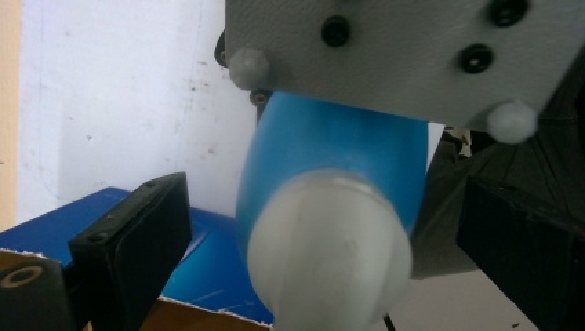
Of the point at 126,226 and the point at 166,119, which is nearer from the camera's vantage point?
the point at 126,226

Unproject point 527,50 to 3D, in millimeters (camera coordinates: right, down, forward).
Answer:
(46, -22, 58)

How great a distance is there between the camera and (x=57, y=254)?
243 millimetres

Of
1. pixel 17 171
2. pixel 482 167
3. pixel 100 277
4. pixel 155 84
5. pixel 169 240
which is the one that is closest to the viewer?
pixel 100 277

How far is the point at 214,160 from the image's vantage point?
373 millimetres

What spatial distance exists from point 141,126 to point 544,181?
563 millimetres

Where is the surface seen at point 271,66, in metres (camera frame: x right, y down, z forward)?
(-0.005, -0.024, 0.071)

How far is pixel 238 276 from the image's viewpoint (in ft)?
0.91

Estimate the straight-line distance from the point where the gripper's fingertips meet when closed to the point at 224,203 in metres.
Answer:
0.29

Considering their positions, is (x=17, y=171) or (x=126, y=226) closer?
(x=126, y=226)

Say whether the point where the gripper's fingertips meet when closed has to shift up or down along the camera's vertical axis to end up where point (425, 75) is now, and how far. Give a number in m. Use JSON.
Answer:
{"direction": "up", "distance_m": 0.027}

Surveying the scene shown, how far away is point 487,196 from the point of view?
83mm

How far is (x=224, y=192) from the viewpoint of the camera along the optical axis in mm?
383

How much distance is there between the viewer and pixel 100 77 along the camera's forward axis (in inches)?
13.99

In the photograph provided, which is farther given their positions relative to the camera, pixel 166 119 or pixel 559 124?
pixel 559 124

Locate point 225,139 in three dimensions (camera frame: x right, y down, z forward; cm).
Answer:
(-8.2, -3.2, 36.5)

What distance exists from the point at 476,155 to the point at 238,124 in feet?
1.28

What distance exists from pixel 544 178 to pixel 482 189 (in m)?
0.47

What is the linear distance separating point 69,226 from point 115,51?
0.20m

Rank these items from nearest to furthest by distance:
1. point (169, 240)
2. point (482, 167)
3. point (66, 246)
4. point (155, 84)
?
point (169, 240)
point (66, 246)
point (155, 84)
point (482, 167)

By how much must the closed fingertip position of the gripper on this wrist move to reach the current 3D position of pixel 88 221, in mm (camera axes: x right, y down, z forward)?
(-216, 49, 188)

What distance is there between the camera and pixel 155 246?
0.08m

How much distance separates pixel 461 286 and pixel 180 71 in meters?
1.13

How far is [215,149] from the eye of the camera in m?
0.37

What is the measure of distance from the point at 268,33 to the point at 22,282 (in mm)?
69

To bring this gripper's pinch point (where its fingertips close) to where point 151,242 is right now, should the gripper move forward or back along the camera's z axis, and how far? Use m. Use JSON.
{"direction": "back", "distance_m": 0.037}

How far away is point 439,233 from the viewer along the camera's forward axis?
0.47 meters
